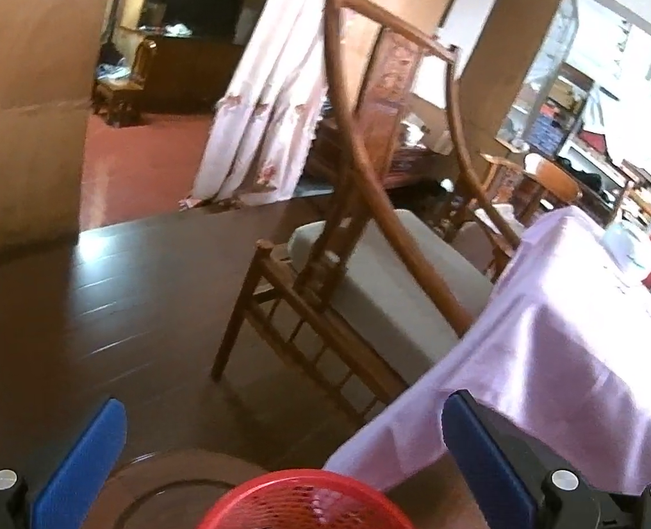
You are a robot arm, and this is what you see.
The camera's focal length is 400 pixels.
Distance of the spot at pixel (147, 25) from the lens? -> 270.2 cm
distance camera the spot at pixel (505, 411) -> 26.1 cm
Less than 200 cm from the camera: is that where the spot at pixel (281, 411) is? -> Yes
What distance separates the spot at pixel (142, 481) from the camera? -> 38.0 cm
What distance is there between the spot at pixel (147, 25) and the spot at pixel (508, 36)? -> 283.9 cm
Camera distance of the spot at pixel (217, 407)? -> 92.9 cm
